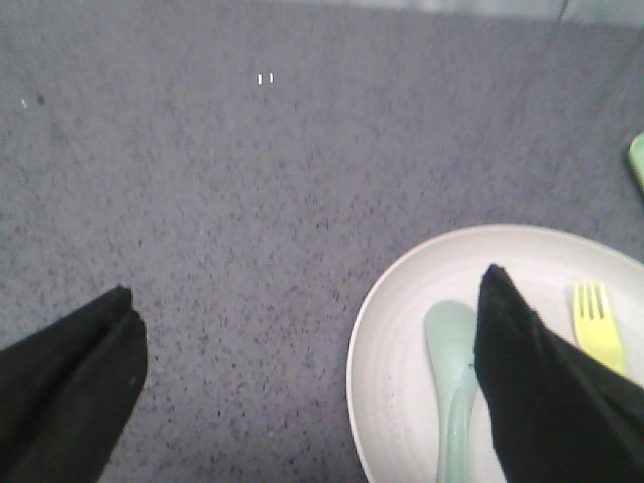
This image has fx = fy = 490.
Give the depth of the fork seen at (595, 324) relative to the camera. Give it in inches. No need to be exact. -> 13 in or so.
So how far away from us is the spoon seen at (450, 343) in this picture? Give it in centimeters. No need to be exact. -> Its depth is about 30 cm.
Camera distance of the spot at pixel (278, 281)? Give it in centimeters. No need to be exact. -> I'd estimate 34 cm.
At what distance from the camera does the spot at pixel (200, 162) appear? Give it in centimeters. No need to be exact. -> About 41 cm.
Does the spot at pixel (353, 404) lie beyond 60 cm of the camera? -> no
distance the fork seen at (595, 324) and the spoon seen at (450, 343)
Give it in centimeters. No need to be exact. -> 10 cm or so.
